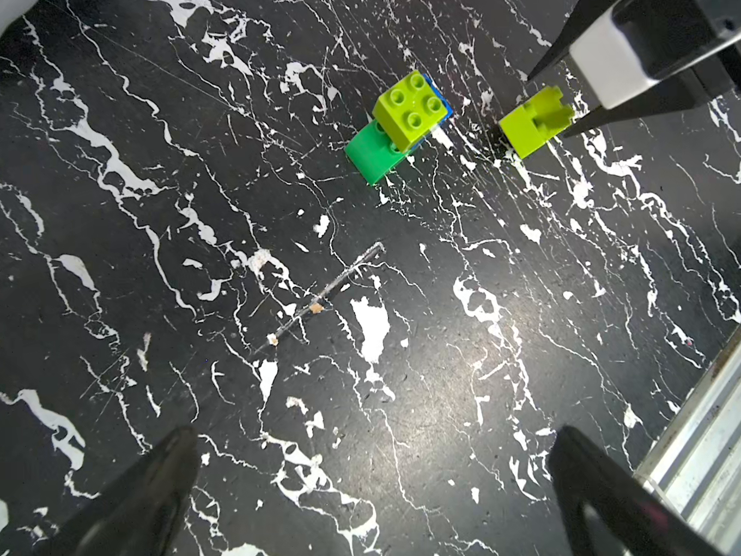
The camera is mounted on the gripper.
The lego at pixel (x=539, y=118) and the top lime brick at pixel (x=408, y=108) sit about 111 mm from each other.
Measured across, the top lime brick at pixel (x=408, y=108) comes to 36 mm.
